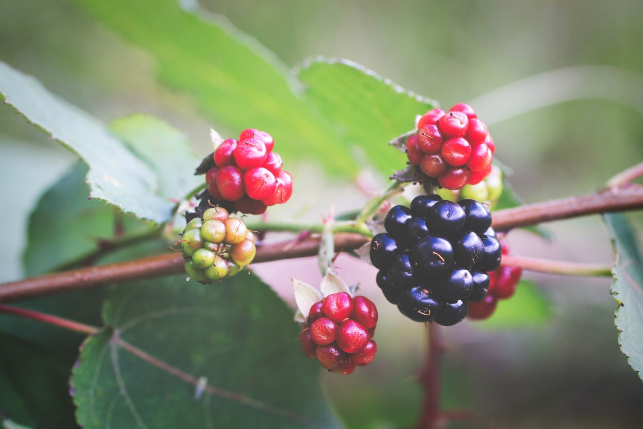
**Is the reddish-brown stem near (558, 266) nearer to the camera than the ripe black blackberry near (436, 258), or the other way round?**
ripe black blackberry

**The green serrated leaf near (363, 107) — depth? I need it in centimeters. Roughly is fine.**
12

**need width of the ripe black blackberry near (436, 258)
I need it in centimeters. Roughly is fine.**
2

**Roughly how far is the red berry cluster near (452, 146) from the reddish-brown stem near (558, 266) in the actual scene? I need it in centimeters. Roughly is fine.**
4

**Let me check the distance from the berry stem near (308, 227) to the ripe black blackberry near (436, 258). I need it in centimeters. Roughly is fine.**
3

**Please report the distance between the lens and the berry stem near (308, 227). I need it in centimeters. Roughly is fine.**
11

